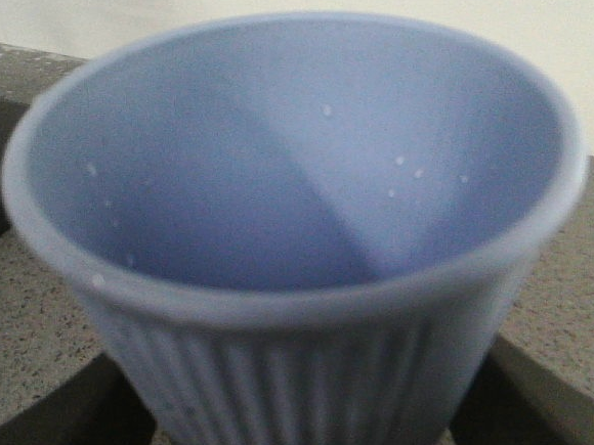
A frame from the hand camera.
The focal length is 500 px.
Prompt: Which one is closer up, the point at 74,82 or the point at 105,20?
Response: the point at 74,82

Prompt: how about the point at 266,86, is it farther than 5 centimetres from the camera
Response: yes

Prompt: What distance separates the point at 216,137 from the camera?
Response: 11.1 centimetres

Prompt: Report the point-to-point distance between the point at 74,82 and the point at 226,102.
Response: 3.3 centimetres

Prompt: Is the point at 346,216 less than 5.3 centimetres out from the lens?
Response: no

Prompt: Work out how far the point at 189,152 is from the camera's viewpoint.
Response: 10.8 centimetres

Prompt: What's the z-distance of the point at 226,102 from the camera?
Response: 10.9 centimetres

